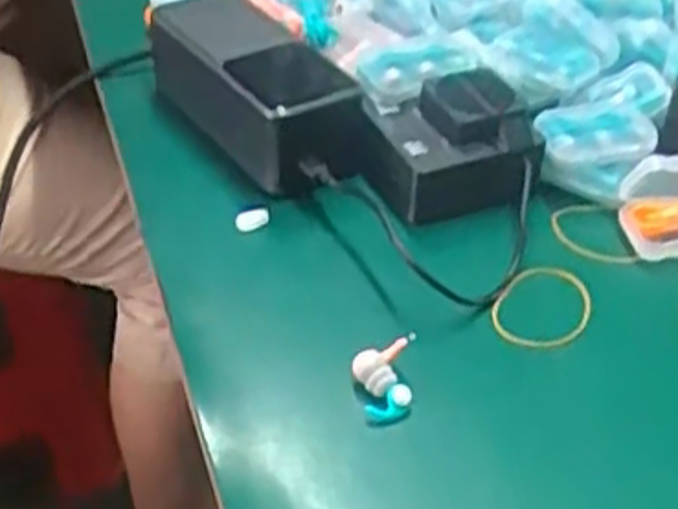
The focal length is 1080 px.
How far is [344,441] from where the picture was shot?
40.4 cm

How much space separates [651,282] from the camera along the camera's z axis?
469mm

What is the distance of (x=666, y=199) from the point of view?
0.495 metres

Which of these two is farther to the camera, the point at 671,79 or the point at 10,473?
the point at 10,473

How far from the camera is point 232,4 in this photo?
571 millimetres

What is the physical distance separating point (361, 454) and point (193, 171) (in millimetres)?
183

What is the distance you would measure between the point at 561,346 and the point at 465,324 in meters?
0.040

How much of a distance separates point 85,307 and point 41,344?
0.309 feet

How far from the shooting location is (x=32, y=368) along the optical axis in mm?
1067

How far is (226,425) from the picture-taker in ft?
1.328

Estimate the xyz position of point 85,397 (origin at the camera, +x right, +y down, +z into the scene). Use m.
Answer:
(-0.258, 0.146, 1.096)

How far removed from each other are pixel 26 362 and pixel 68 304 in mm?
129

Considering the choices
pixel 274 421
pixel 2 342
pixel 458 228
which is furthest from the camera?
pixel 2 342

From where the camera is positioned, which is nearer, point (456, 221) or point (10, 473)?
point (456, 221)

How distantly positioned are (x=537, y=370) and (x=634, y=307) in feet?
0.178

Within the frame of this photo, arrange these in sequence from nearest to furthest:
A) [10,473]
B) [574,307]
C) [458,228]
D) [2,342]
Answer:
[574,307], [458,228], [2,342], [10,473]

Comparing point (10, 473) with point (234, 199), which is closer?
point (234, 199)

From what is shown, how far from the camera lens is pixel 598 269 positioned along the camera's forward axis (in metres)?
0.475

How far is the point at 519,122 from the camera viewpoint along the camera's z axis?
19.69 inches

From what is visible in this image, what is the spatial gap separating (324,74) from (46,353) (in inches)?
24.35

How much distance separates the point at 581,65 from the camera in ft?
1.833

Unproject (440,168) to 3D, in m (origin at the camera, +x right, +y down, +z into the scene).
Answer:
(0.046, -0.039, 0.494)

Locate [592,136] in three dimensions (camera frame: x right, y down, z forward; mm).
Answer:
(118, -55, 503)
